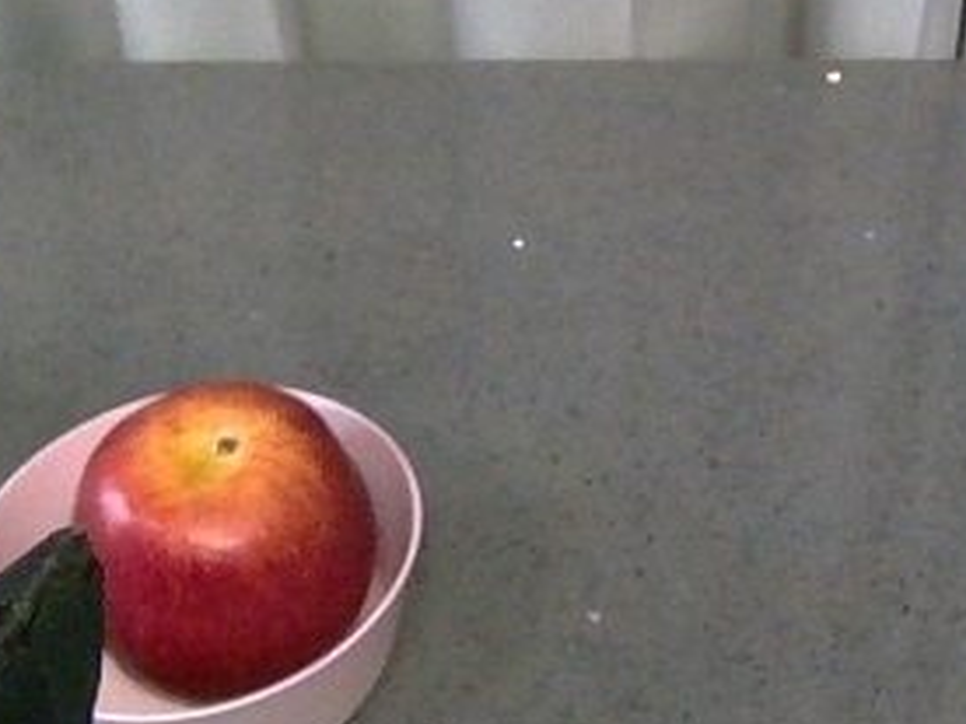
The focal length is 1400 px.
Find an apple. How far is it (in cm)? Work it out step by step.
Location: (225, 512)
Opposite edges: (189, 390), (271, 679)
Span in pixels = sqrt((271 - 189)**2 + (679 - 390)**2) = 300 px
True span ~ 7.7 cm
Distance from the camera = focal length * true span / span in pixels = 1400 * 7.7 / 300 = 35.9 cm
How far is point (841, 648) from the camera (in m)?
0.391
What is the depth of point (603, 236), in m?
0.573
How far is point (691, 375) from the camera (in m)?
0.493
